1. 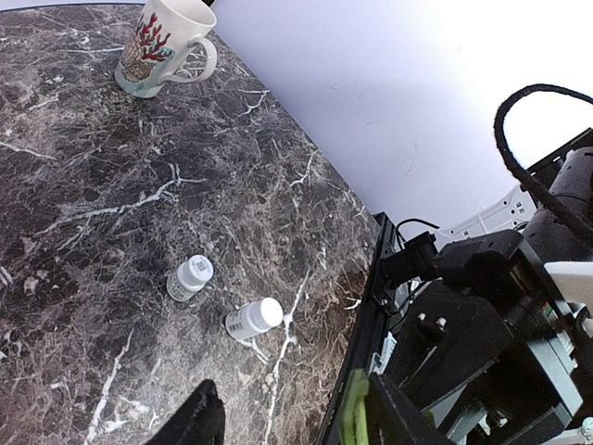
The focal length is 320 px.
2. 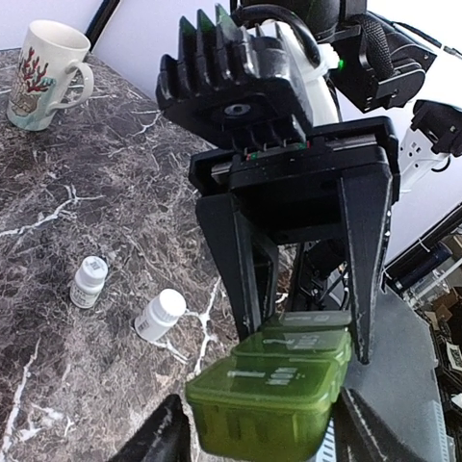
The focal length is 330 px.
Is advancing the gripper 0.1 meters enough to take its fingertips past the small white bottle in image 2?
No

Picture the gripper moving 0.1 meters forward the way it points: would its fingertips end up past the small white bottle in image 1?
No

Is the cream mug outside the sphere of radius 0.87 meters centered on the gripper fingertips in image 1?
No

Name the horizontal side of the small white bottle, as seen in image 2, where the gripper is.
right

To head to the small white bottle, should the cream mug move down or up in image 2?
down

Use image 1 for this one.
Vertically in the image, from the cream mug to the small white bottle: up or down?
down

